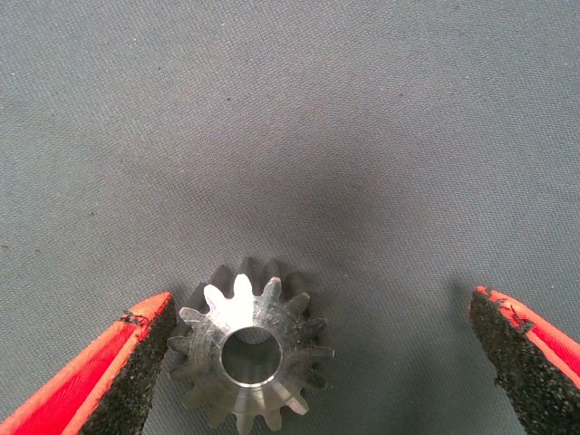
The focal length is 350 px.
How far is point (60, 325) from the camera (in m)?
0.105
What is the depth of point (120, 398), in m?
0.069
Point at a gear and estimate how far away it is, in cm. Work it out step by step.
Pixel: (246, 390)
Endpoints: (173, 379), (319, 332)
Apparent span = √((319 - 173)² + (379 - 332)²) = 153 px
Actual span ≈ 3.7 cm
Distance = focal length × actual span / apparent span = 350 × 3.7 / 153 = 8.5 cm
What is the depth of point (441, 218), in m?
0.114
